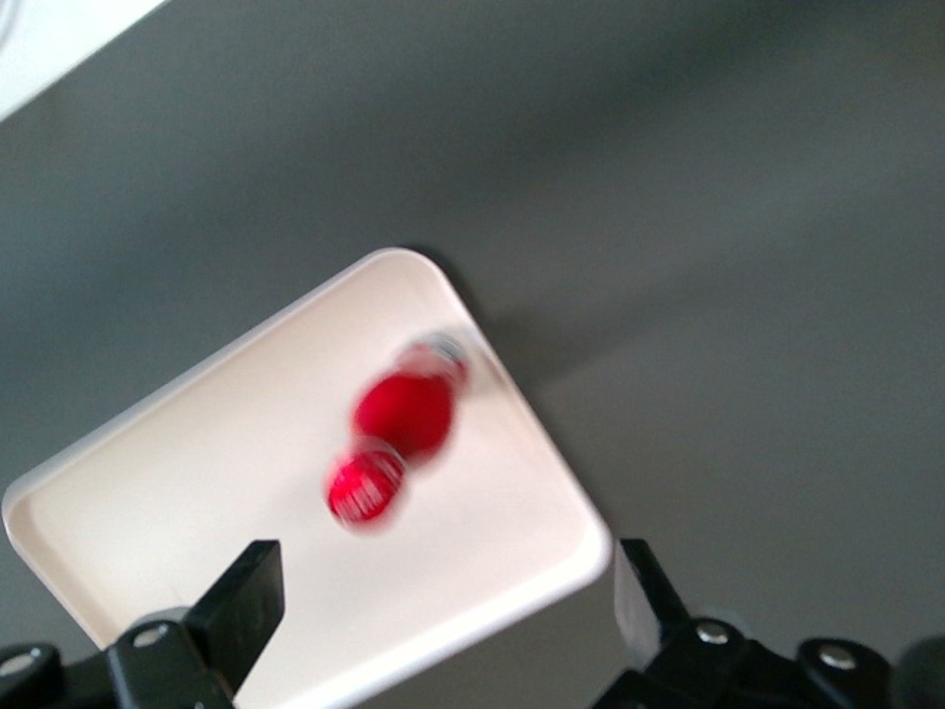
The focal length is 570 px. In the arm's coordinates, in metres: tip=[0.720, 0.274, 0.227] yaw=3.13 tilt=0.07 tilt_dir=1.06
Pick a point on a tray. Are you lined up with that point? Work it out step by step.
Tray: pixel (177, 532)
Where the gripper would land: (478, 367)
Gap right in the image ≈ -0.225 m
Gap up in the image ≈ -0.123 m
Image right, in the arm's axes = (cos(yaw), sin(yaw)) = (cos(3.13), sin(3.13)) = (-1.000, 0.012)
Image up, in the arm's axes = (-sin(yaw), cos(yaw)) = (-0.012, -1.000)
Move = gap right × image right + gap up × image up = -0.225 × (-1.000, 0.012) + (-0.123) × (-0.012, -1.000) = (0.226, 0.120) m
New position = tip + move = (0.720, 0.274) + (0.226, 0.120) = (0.946, 0.394) m
Distance to move = √(0.226² + 0.120²) = 0.256 m
Lined up (within 0.02 m)? 0.256 ≥ 0.02, so no
